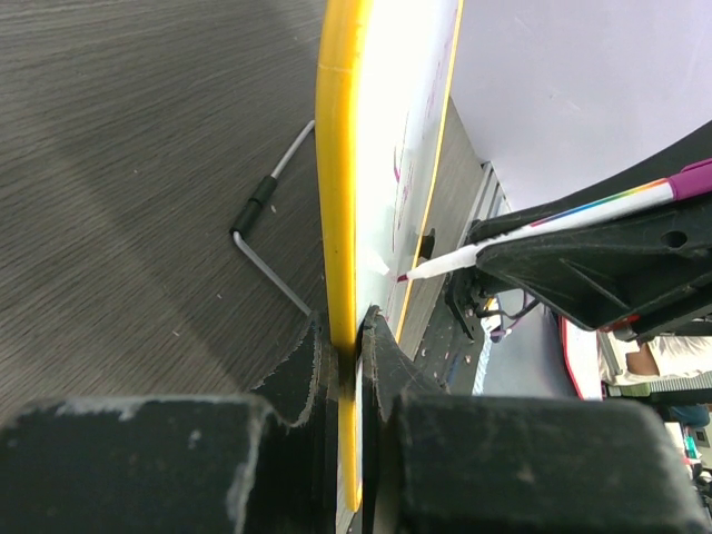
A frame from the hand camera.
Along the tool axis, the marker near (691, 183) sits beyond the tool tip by 6 cm.
